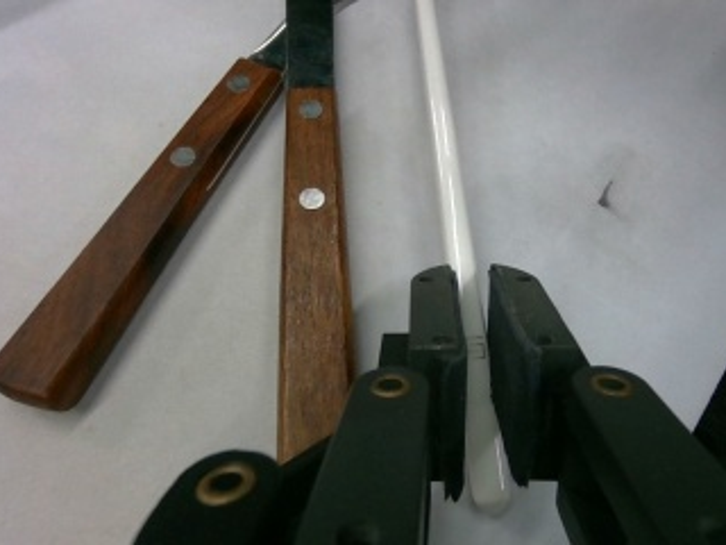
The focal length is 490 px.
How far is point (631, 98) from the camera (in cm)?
15.0
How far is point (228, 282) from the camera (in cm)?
11.7
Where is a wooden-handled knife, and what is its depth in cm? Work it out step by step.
Location: (309, 273)
Edges: (282, 230), (343, 230)
Span in pixels = 343 - 282 = 61 px
True span ≈ 1.4 cm
Distance from the camera = focal length · true span / span in pixels = 490 · 1.4 / 61 = 11.2 cm
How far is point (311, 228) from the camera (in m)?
0.11
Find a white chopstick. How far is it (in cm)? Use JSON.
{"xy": [450, 214], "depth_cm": 12.4}
